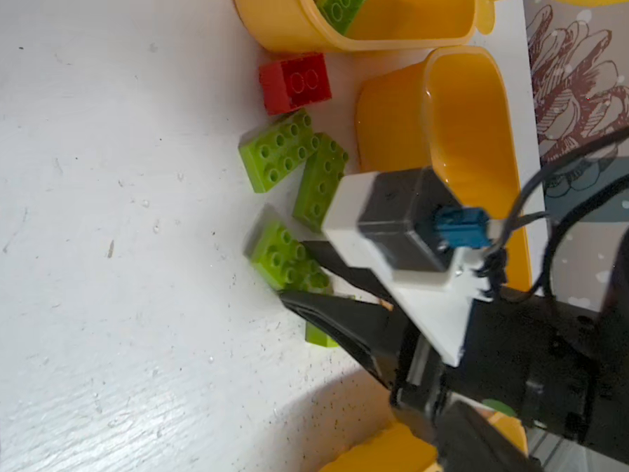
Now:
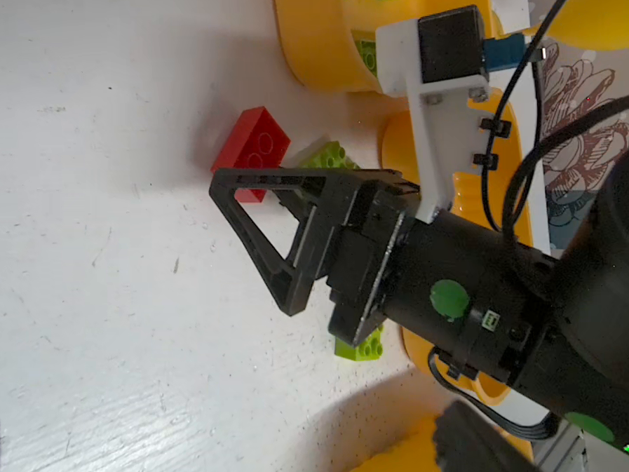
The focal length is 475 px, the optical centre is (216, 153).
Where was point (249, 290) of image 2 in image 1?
[200, 273]
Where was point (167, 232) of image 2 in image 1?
[99, 212]
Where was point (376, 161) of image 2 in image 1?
[351, 132]
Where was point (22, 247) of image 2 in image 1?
out of view
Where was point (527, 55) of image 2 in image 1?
moved
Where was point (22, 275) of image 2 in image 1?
out of view
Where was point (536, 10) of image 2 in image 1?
out of view
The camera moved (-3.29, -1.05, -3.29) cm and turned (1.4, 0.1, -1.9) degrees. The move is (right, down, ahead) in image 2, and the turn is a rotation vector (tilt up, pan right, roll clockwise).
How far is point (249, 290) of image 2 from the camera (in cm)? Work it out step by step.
In image 1: (200, 273)
Lens distortion: small, but non-square pixels can throw off triangulation
Depth by eye: about 31.0 cm
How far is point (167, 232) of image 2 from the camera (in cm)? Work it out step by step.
In image 1: (99, 212)
Lens distortion: small
With the camera's turn undone = (99, 212) rotated by (-1.4, -0.1, 1.9) degrees = (96, 220)
Shift in x = 96 - 167 = -71 px
Pixels from centre = 96 - 216 = -120 px
Depth = (focal length * move right - pixels from centre * move ahead) / shift = (475 * (-3.29) - (-120) * (-3.29)) / (-71) = (-1562.75 - 394.8) / (-71) = -1957.55 / (-71) = 27.6 cm
